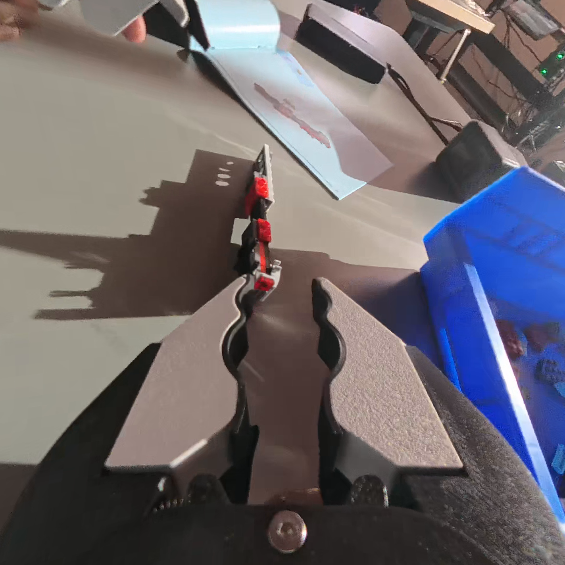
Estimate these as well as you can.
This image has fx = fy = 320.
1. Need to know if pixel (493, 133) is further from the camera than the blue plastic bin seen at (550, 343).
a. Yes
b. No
a.
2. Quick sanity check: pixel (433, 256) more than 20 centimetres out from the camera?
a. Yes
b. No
a.
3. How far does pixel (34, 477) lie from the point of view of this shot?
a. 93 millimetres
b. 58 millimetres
b.
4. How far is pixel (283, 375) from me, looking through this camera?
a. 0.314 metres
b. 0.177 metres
b.
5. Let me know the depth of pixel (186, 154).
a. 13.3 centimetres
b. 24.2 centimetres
b.
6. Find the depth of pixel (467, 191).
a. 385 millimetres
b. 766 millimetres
a.
